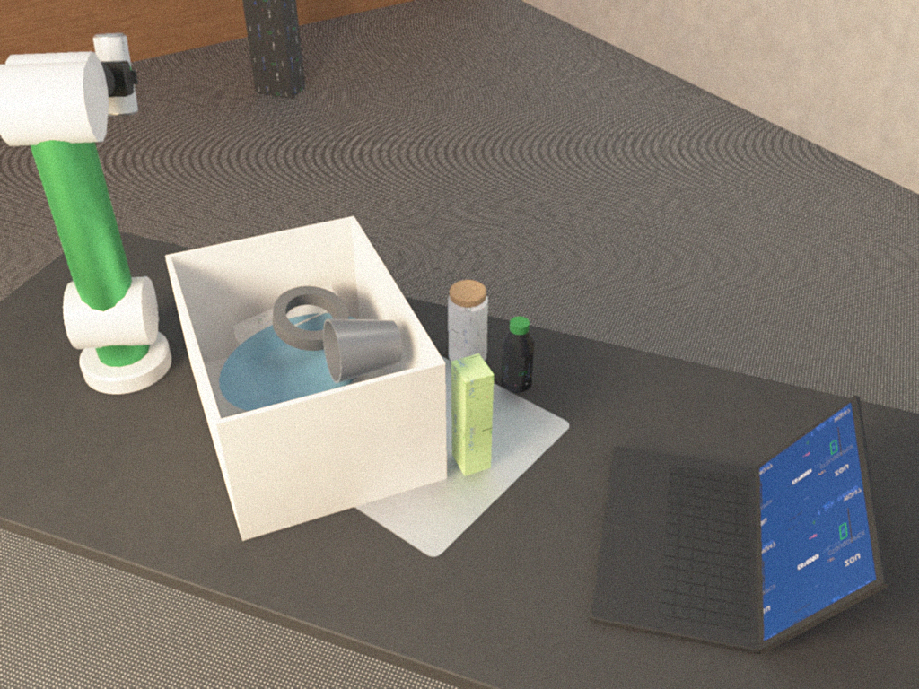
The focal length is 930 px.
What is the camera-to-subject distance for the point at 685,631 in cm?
115.1

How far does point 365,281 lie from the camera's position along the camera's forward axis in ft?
4.96

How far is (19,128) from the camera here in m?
1.23

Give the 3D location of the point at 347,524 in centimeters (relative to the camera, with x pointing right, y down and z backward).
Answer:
(-15.6, 25.0, -129.8)

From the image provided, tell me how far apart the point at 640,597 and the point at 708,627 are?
0.293 feet

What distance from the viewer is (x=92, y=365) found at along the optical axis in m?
1.51

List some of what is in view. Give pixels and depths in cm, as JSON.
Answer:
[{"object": "bottle", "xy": [518, 356], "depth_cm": 145.9}, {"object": "cup", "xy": [360, 346], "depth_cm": 126.1}]

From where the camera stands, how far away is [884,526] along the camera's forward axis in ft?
4.25

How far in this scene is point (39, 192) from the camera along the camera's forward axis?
3.44 metres

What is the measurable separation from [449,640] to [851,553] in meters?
0.49

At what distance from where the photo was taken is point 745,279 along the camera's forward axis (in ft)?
9.87

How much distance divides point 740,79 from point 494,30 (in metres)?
1.35

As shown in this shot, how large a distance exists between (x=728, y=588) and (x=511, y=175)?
2537 millimetres

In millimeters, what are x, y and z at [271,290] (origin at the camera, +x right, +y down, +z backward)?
(-308, -89, -1525)

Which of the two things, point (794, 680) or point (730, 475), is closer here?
point (794, 680)

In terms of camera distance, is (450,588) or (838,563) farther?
(450,588)

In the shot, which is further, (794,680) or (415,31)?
(415,31)

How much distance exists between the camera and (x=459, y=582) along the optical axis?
1221 mm
